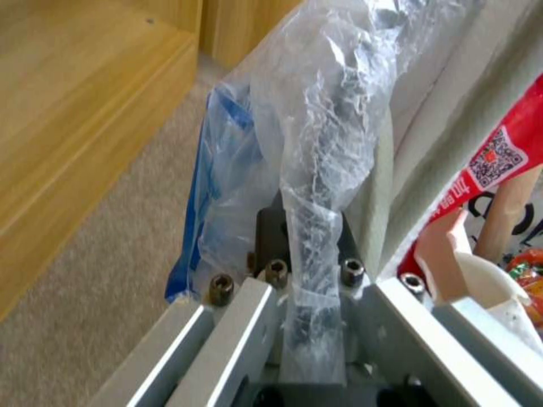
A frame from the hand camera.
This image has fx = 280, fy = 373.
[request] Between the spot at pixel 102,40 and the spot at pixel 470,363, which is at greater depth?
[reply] the spot at pixel 102,40
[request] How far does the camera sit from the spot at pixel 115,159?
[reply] 40.4 cm
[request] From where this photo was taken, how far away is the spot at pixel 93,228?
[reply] 38.4 cm
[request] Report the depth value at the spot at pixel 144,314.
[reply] 35.7 cm
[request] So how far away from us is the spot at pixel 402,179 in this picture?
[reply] 13.9 cm
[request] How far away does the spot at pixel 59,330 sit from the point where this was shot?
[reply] 32.1 cm
